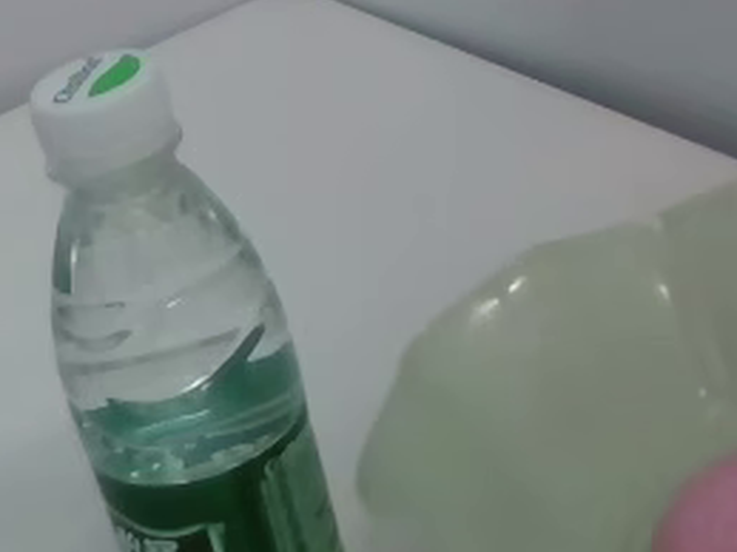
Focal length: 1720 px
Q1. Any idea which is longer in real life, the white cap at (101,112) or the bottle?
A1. The bottle.

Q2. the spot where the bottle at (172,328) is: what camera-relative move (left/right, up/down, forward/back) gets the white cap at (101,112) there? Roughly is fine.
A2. Right 2 centimetres / down 4 centimetres / forward 3 centimetres.

